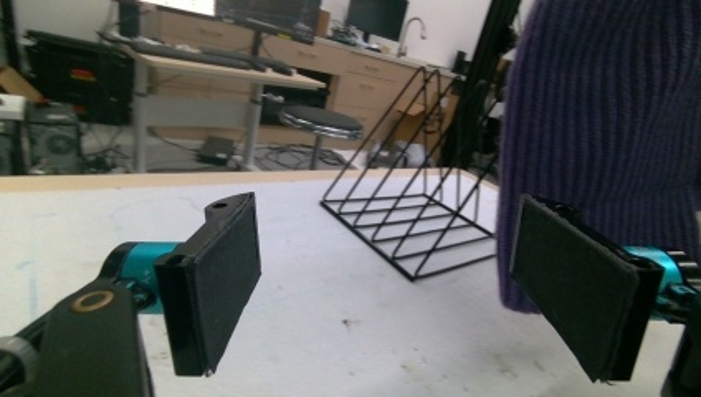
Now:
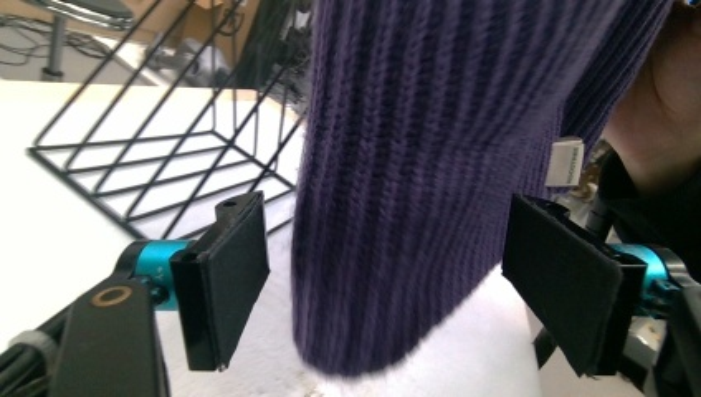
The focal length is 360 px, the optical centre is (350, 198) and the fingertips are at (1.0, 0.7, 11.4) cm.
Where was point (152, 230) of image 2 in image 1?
[387, 250]
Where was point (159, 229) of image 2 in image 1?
[390, 249]
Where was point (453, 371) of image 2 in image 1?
out of view
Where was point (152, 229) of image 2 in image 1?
[387, 249]
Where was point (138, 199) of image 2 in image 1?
[376, 231]
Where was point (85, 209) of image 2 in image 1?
[349, 234]
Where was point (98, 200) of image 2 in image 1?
[356, 230]
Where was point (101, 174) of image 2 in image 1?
[356, 216]
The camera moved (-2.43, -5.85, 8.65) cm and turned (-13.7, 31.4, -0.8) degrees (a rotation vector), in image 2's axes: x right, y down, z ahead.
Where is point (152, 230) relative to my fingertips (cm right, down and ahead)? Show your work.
Match in image 1: (387, 250)
Lens distortion: small
Corrected for the turn = (387, 250) rotated by (13.7, -31.4, 0.8) degrees = (177, 161)
Shift in y = 161 - 230 = -69 px
Pixels from centre = 161 - 198 = -37 px
Depth = (focal length * move down - pixels from centre * move ahead) / shift = (360 * (-5.85) - (-37) * 8.65) / (-69) = (-2106 - (-320.05)) / (-69) = -1785.95 / (-69) = 25.9 cm
Right of the camera ≈ -14.4 cm
Down from the camera ≈ 2.4 cm
From the fingertips = (right, down, depth) - fingertips = (-14.4, 2.4, 25.9) - (1.0, 0.7, 11.4) = (-15.4, 1.7, 14.5) cm
Between the fingers? no
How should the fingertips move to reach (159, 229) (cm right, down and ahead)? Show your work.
Match in image 1: (390, 249)
Lens distortion: small
Corrected for the turn = (390, 249) rotated by (13.7, -31.4, 0.8) degrees = (181, 160)
Shift in y = 160 - 229 = -69 px
Pixels from centre = 160 - 198 = -38 px
Depth = (focal length * move down - pixels from centre * move ahead) / shift = (360 * (-5.85) - (-38) * 8.65) / (-69) = (-2106 - (-328.7)) / (-69) = -1777.3 / (-69) = 25.8 cm
Right of the camera = (x - centre x) * depth / focal length = (159 - 350) * 25.8 / 360 = -13.7 cm
Down from the camera = (y - centre y) * depth / focal length = (229 - 198) * 25.8 / 360 = 2.2 cm
From the fingertips = (right, down, depth) - fingertips = (-13.7, 2.2, 25.8) - (1.0, 0.7, 11.4) = (-14.7, 1.5, 14.4) cm
Between the fingers? no
